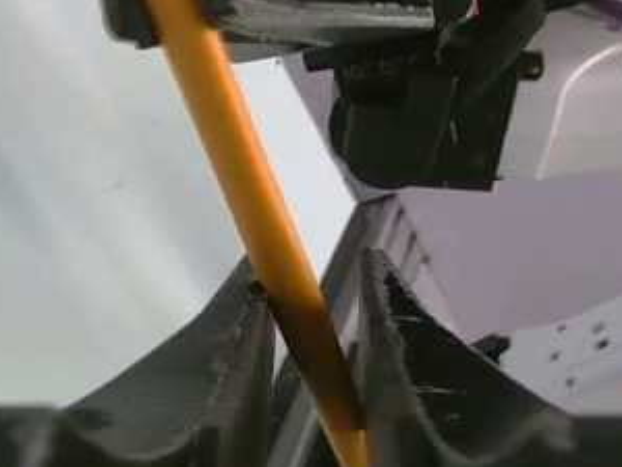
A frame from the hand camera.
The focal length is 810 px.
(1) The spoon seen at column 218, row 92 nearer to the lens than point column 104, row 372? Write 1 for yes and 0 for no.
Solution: 1
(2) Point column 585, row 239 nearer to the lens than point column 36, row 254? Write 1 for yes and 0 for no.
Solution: 0
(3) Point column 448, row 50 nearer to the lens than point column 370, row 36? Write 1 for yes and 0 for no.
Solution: 0
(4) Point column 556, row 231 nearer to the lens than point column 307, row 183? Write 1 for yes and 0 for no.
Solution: 0
